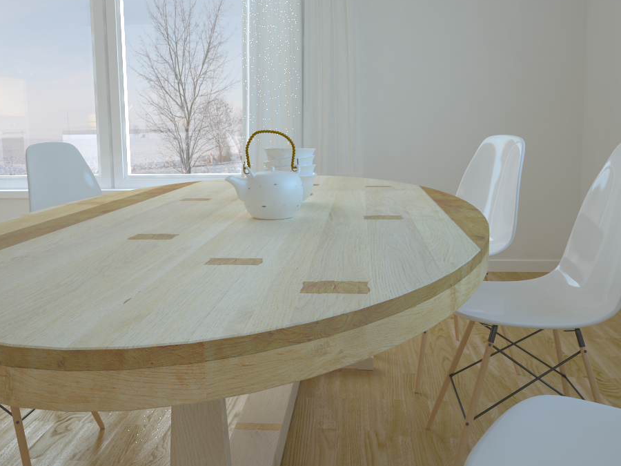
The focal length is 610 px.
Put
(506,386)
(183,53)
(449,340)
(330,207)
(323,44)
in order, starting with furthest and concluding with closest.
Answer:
(183,53), (323,44), (449,340), (506,386), (330,207)

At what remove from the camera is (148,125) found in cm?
410

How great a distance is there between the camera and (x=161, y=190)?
85.7 inches

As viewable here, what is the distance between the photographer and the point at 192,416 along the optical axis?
3.66 feet

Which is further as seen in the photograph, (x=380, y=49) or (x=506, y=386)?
(x=380, y=49)

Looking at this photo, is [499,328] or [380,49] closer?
[499,328]

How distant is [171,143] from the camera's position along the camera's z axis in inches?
162

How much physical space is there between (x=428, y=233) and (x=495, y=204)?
4.20 feet

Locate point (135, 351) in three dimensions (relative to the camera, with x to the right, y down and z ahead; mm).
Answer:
(-176, 119, 620)

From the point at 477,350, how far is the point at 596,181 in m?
1.09

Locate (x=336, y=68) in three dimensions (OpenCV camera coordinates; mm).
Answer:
(163, -1031, 3781)

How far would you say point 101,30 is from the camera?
3981 mm

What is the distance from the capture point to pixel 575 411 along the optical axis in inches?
40.7

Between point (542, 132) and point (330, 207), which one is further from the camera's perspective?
point (542, 132)

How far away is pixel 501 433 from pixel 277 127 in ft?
10.0

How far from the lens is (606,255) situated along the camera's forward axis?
5.34ft

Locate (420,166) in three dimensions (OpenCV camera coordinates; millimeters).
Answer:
(705, -425, 3906)

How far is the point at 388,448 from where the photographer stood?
184cm

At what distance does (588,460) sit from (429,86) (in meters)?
3.17

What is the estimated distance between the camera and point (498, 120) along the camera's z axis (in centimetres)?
382

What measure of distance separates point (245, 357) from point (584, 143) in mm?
3629

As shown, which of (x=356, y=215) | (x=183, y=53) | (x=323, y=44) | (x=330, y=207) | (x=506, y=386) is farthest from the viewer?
(x=183, y=53)

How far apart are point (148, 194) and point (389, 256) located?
4.06 feet
